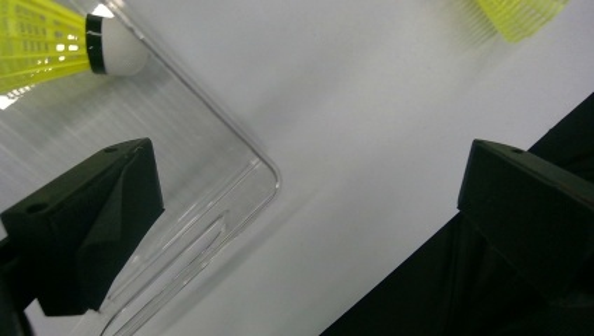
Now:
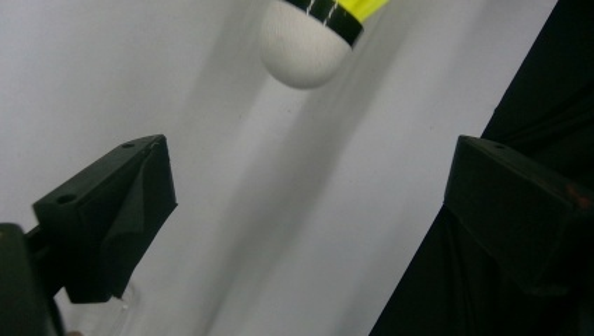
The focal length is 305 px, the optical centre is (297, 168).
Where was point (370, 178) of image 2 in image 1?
[456, 141]
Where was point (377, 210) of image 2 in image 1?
[450, 167]
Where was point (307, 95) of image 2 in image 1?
[444, 63]
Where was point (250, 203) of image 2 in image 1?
[373, 122]
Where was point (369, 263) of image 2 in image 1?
[427, 205]
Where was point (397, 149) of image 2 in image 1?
[480, 128]
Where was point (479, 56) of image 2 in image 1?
[555, 89]
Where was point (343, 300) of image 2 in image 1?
[398, 226]
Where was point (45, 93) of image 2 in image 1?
out of view
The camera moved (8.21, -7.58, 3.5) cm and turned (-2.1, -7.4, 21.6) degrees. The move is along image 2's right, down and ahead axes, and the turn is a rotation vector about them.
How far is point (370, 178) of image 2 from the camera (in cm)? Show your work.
Match in image 1: (456, 141)
Lens distortion: small
With the camera's turn undone = (456, 141) rotated by (2.1, 7.4, -21.6) degrees = (485, 58)
Disparity in y = 58 - 178 = -120 px
Pixels from centre = 58 - 168 = -110 px
Depth = (focal length · move down - pixels from centre · move ahead) / disparity = (305 · (-7.58) - (-110) · 3.5) / (-120) = (-2311.9 - (-385)) / (-120) = -1926.9 / (-120) = 16.1 cm
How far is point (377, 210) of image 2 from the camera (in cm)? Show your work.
Match in image 1: (450, 167)
Lens distortion: small
With the camera's turn undone = (450, 167) rotated by (2.1, 7.4, -21.6) degrees = (488, 87)
Disparity in y = 87 - 210 = -123 px
Pixels from centre = 87 - 168 = -81 px
Depth = (focal length · move down - pixels from centre · move ahead) / disparity = (305 · (-7.58) - (-81) · 3.5) / (-123) = (-2311.9 - (-283.5)) / (-123) = -2028.4 / (-123) = 16.5 cm
